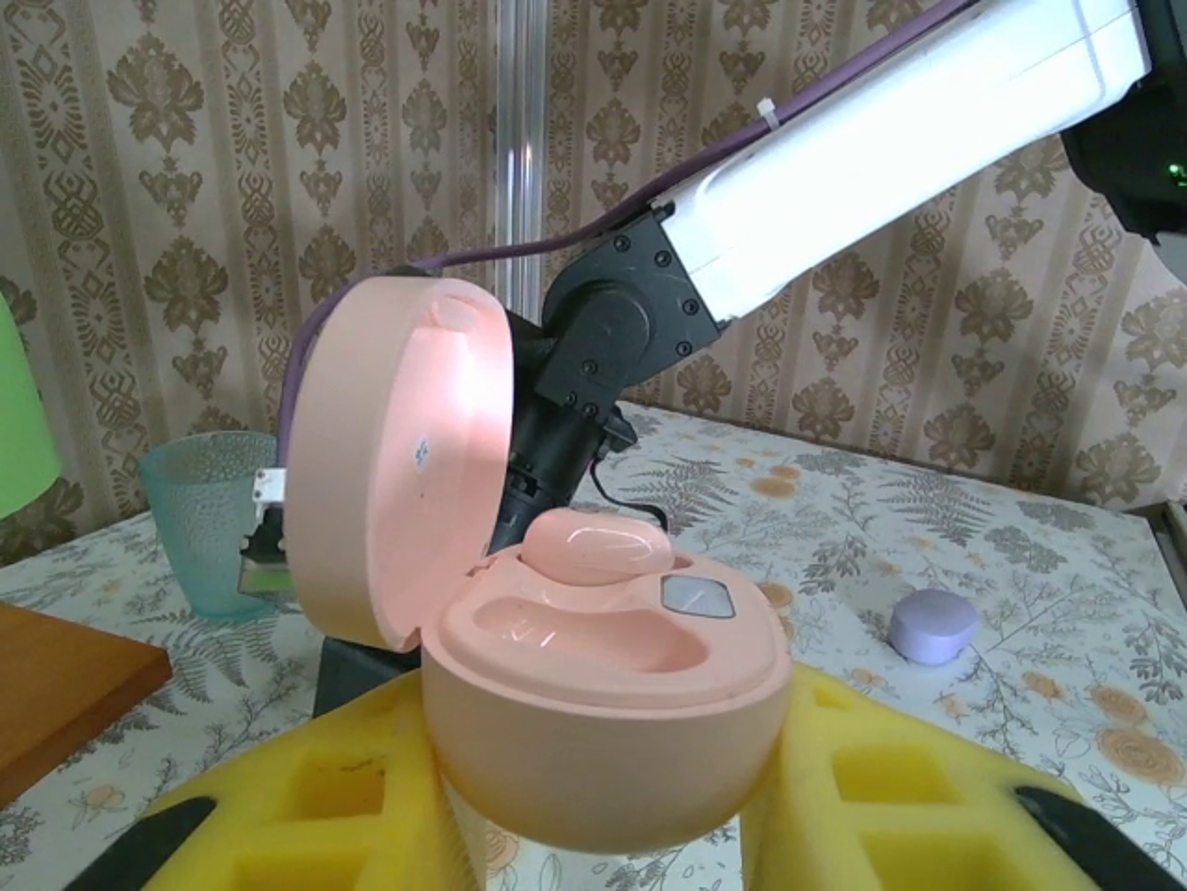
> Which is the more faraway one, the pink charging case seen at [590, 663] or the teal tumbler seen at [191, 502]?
The teal tumbler is deeper.
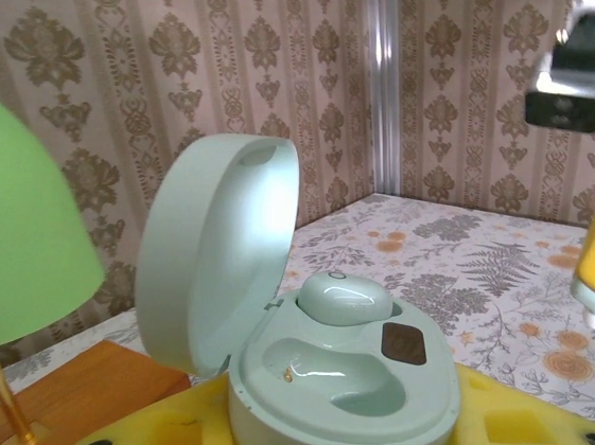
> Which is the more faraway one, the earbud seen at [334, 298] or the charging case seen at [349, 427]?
The earbud is deeper.
